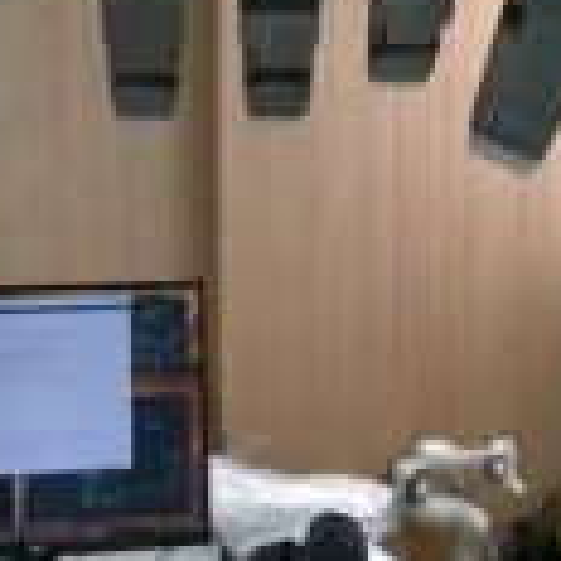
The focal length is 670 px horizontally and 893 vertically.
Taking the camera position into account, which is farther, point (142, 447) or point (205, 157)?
point (205, 157)

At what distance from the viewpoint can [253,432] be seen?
102.96 inches

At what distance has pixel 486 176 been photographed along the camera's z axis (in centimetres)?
309.6

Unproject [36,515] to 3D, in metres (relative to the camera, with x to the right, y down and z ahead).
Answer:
(-0.378, 0.273, 0.991)

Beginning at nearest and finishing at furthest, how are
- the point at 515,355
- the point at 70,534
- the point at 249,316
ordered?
the point at 70,534, the point at 249,316, the point at 515,355

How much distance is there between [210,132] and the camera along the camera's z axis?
2.867 meters

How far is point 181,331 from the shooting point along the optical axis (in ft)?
3.498

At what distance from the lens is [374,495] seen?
1.267 metres

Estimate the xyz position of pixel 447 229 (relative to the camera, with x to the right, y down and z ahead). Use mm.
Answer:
(737, -167, 3009)

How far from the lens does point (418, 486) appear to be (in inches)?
102.43

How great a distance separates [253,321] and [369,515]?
148.5 cm

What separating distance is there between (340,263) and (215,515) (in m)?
1.790

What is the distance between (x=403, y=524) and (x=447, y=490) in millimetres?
277

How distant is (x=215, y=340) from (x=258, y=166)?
0.562 metres

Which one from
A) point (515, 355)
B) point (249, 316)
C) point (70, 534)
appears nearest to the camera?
point (70, 534)

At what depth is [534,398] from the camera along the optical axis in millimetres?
3137

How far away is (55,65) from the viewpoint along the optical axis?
267.5 cm

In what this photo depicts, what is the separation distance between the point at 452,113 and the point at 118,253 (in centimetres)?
155.4

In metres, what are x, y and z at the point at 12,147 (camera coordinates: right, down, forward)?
(-1.078, -0.401, 2.606)

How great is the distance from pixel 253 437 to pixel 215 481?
1439 millimetres

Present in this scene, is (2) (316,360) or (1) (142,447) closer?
(1) (142,447)

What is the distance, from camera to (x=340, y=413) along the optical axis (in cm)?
278.1

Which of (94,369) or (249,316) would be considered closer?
(94,369)
